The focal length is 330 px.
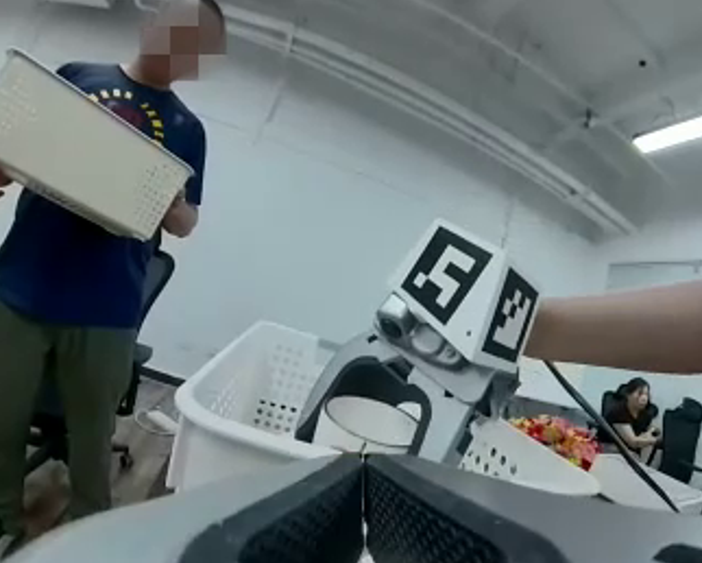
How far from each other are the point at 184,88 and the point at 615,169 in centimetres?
432.0

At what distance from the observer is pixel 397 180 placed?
2858 mm

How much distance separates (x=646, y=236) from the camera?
274.3 cm

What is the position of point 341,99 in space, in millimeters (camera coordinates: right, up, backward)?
(-93, 1642, -2755)

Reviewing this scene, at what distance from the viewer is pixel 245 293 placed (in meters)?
2.534

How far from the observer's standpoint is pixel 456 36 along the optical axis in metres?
2.490

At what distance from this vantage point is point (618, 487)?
1.897 feet

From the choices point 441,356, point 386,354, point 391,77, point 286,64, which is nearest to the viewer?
point 441,356

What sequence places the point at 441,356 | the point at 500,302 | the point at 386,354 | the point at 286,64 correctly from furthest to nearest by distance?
the point at 286,64 → the point at 386,354 → the point at 441,356 → the point at 500,302

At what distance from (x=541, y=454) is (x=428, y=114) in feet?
9.315

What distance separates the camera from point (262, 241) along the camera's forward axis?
2571 millimetres

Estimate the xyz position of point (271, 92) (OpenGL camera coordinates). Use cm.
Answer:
(-69.1, 163.9, -260.4)

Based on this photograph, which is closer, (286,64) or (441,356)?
(441,356)

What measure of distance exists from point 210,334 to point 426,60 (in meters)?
3.097

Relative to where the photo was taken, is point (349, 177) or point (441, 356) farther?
point (349, 177)

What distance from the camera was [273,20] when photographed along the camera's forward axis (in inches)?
77.67

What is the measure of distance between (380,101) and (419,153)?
614 mm

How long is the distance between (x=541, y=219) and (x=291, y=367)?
11.875ft

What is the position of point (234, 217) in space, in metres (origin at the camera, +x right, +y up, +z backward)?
(-0.928, 0.516, -2.522)

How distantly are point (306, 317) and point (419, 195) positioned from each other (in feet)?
4.872

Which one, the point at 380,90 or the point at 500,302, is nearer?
the point at 500,302

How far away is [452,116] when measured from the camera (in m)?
2.481

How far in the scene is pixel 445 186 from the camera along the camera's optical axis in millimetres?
2974
